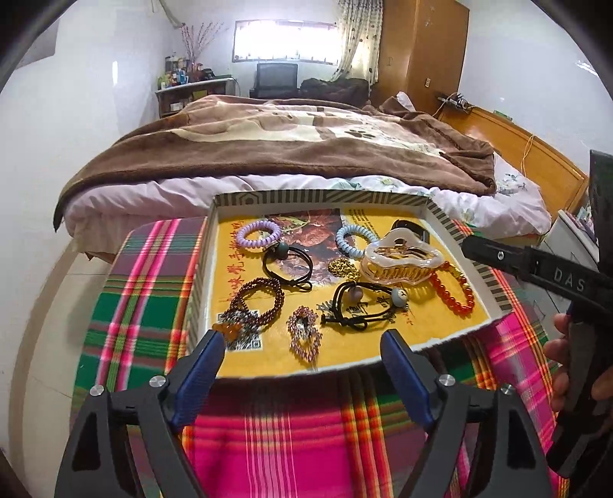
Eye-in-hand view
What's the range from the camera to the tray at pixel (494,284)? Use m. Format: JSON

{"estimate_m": 0.218}

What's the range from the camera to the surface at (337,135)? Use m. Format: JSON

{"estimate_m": 0.822}

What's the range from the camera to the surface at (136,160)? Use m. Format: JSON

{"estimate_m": 0.457}

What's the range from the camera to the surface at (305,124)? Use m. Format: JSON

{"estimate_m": 0.888}

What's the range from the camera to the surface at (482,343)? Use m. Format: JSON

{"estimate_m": 0.197}

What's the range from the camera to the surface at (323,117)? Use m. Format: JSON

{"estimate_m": 0.984}

